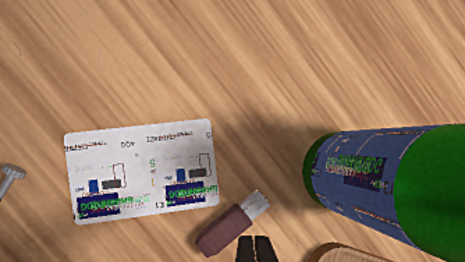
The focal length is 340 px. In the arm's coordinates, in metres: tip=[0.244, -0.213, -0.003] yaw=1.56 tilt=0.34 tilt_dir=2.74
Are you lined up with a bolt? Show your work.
Bolt: pixel (0, 194)
Spot straight below the gripper: (223, 200)
Gap right in the image ≈ -0.124 m
Gap up in the image ≈ 0.006 m
Image right, in the arm's axes = (cos(yaw), sin(yaw)) = (cos(1.56), sin(1.56)) = (0.011, 1.000)
Image up, in the arm's axes = (-sin(yaw), cos(yaw)) = (-1.000, 0.011)
Move = gap right * image right + gap up * image up = -0.124 * (0.011, 1.000) + 0.006 * (-1.000, 0.011) = (-0.007, -0.124) m
Goal = tip + move = (0.244, -0.213) + (-0.007, -0.124) = (0.237, -0.337) m
Distance to move = sqrt((-0.007)^2 + (-0.124)^2) = 0.124 m
Lined up (within 0.02 m)? 0.124 >= 0.02, so no
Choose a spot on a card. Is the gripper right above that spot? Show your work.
Card: pixel (141, 170)
Spot straight below the gripper: (223, 200)
Gap right in the image ≈ -0.050 m
Gap up in the image ≈ 0.018 m
Image right, in the arm's axes = (cos(yaw), sin(yaw)) = (cos(1.56), sin(1.56)) = (0.011, 1.000)
Image up, in the arm's axes = (-sin(yaw), cos(yaw)) = (-1.000, 0.011)
Move = gap right * image right + gap up * image up = -0.050 * (0.011, 1.000) + 0.018 * (-1.000, 0.011) = (-0.019, -0.050) m
Goal = tip + move = (0.244, -0.213) + (-0.019, -0.050) = (0.225, -0.263) m
Distance to move = sqrt((-0.019)^2 + (-0.050)^2) = 0.053 m
Lined up (within 0.02 m)? 0.053 >= 0.02, so no
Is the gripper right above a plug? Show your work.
Plug: pixel (230, 225)
Spot straight below the gripper: (223, 200)
Gap right in the image ≈ 0.002 m
Gap up in the image ≈ -0.012 m
Image right, in the arm's axes = (cos(yaw), sin(yaw)) = (cos(1.56), sin(1.56)) = (0.011, 1.000)
Image up, in the arm's axes = (-sin(yaw), cos(yaw)) = (-1.000, 0.011)
Move = gap right * image right + gap up * image up = 0.002 * (0.011, 1.000) + (-0.012) * (-1.000, 0.011) = (0.012, 0.002) m
Goal = tip + move = (0.244, -0.213) + (0.012, 0.002) = (0.256, -0.211) m
Distance to move = sqrt(0.012^2 + 0.002^2) = 0.012 m
Lined up (within 0.02 m)? 0.012 < 0.02, so yes
